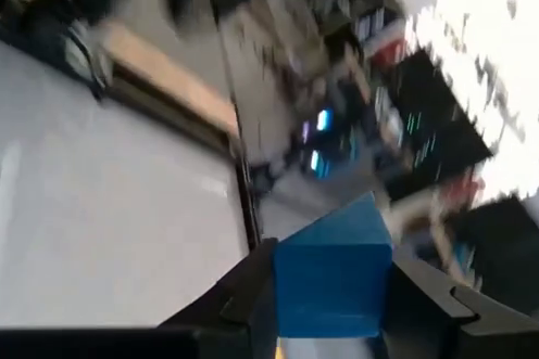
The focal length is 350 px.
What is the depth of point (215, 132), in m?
0.671
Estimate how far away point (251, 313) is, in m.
0.060
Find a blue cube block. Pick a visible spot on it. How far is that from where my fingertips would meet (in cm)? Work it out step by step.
Where the fingertips would meet: at (321, 253), depth ≈ 10.9 cm
Blue cube block: at (331, 276), depth ≈ 8.7 cm
Forward = object depth − fingertip depth = 8.7 − 10.9 = -2.2 cm
Right of the fingertips ≈ 0.1 cm
Down from the fingertips ≈ 0.2 cm
Straight-line distance = √(forward² + right² + down²) = √((-2.2)² + 0.1² + 0.2²) = 2.2 cm
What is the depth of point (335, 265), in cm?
8.6
